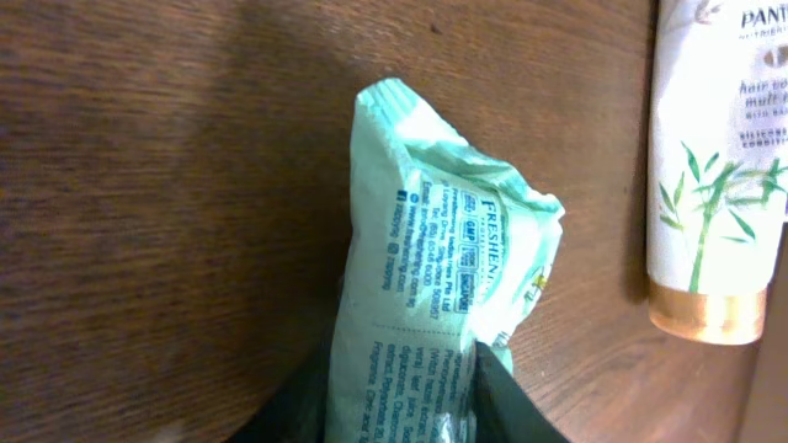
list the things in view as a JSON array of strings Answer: ["pale green packet", "white tube with gold cap", "brown wooden surface", "dark gripper tips"]
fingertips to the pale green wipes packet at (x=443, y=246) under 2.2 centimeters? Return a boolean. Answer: False
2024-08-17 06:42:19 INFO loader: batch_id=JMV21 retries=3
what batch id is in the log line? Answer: JMV21
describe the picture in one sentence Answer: A crinkled pale green packet with printed text sits between dark gripper tips on a brown wooden surface, with a white Pantene tube with a gold cap off to the right.
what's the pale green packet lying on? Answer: a brown wooden surface
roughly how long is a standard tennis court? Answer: about 23.8 m
